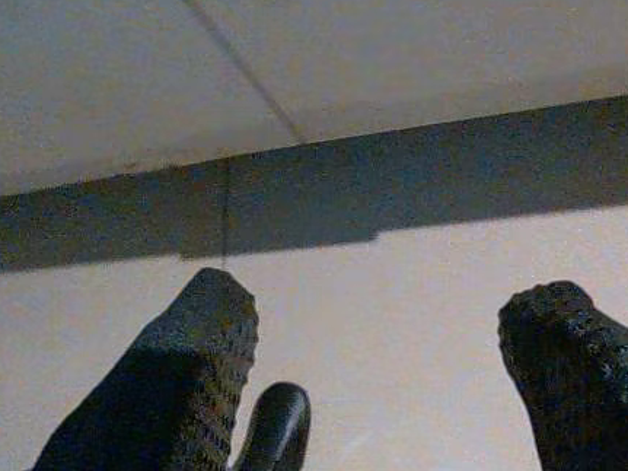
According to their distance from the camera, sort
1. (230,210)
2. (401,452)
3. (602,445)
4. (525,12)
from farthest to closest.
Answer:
(230,210), (401,452), (525,12), (602,445)

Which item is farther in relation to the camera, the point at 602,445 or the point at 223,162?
the point at 223,162

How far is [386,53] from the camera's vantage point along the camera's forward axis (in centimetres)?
49.6

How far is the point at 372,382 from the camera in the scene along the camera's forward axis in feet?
2.184

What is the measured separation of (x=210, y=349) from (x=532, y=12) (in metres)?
0.447

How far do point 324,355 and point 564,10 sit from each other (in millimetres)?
440

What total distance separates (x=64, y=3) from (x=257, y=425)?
18.32 inches

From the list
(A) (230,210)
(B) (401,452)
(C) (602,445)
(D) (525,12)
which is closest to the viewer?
(C) (602,445)

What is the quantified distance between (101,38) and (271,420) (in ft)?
1.407

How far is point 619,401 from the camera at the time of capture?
2.55 inches

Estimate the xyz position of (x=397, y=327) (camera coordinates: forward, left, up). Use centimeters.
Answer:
(67.4, -9.6, -10.6)

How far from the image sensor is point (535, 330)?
0.293ft

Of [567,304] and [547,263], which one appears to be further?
[547,263]

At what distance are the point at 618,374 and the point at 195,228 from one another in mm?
762

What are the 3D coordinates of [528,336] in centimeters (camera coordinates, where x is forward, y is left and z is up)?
(9.3, -3.5, -1.6)

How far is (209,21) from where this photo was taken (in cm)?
46.0

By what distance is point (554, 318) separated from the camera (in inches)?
3.33

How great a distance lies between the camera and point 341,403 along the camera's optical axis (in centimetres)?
67.0

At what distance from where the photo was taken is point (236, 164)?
0.807 m

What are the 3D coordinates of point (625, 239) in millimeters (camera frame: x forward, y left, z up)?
(620, -339, -4)

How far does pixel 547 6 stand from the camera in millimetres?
436

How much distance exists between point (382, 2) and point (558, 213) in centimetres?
34.4
